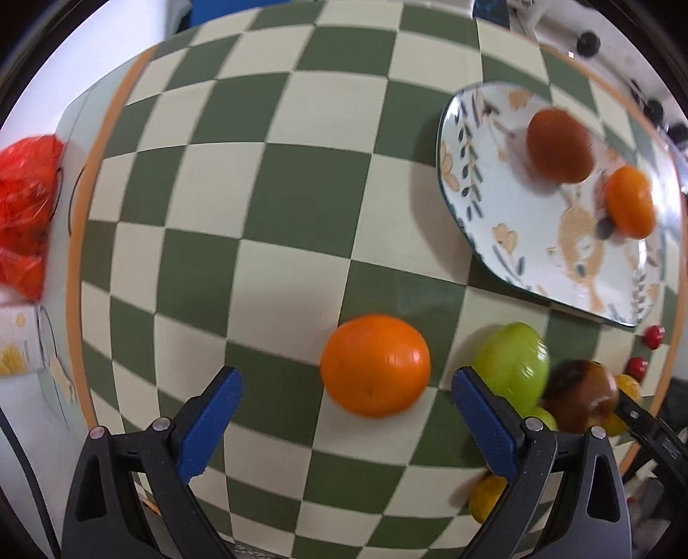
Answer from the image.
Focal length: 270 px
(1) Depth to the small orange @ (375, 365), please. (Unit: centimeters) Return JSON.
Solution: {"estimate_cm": 12.8}
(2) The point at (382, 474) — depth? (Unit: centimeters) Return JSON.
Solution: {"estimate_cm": 18.2}
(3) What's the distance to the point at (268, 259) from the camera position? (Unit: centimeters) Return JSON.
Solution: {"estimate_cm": 17.5}
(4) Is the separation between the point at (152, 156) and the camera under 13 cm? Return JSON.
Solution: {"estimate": false}
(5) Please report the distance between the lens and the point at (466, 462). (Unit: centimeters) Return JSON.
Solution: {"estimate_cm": 17.5}
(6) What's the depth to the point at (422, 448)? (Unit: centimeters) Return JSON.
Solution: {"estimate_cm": 17.7}
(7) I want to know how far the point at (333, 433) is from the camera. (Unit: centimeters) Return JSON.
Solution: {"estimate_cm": 18.2}
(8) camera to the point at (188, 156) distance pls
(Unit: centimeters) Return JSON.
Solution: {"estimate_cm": 17.5}
